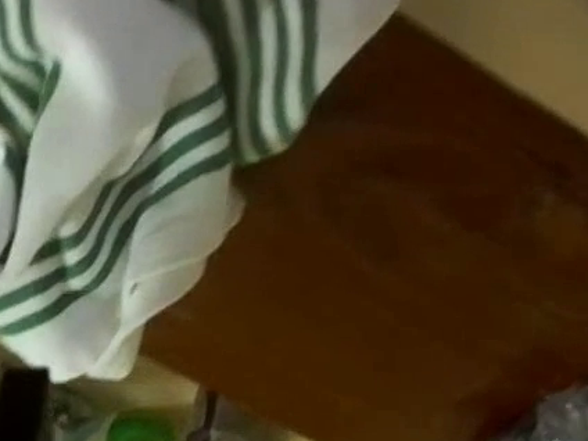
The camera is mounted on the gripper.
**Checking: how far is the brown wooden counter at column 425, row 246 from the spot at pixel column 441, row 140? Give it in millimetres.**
A straight line from the brown wooden counter at column 425, row 246 to the spot at pixel column 441, row 140 would be 68 millimetres long.

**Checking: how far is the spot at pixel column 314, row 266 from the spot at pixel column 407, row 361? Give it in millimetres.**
A straight line from the spot at pixel column 314, row 266 to the spot at pixel column 407, row 361 would be 91 millimetres long.

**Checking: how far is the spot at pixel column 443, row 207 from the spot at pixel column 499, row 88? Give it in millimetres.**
A straight line from the spot at pixel column 443, row 207 to the spot at pixel column 499, row 88 would be 72 millimetres long.

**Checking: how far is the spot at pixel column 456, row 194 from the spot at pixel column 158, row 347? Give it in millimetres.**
A straight line from the spot at pixel column 456, row 194 to the spot at pixel column 158, row 347 would be 212 millimetres long.

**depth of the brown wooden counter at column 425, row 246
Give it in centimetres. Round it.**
Relative to the camera, the brown wooden counter at column 425, row 246 sits at a depth of 53 centimetres.

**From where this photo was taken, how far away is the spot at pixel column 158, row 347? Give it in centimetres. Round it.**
Measured from the camera, the spot at pixel column 158, row 347 is 62 centimetres away.

